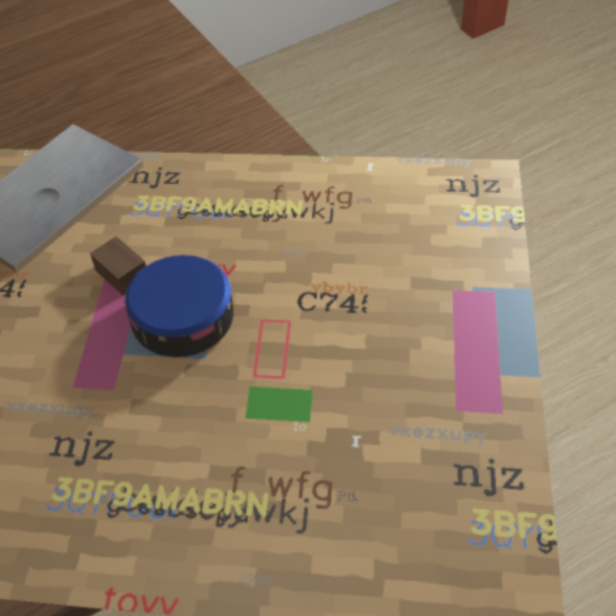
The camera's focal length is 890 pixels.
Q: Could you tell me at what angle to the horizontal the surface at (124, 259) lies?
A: about 0 degrees
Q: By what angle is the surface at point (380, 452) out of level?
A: about 0 degrees
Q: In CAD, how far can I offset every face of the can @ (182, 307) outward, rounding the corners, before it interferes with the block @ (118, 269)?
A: about 1.2 cm
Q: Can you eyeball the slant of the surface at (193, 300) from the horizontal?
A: about 0 degrees
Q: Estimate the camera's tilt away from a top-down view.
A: about 39 degrees
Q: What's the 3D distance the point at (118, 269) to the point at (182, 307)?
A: about 8.0 cm
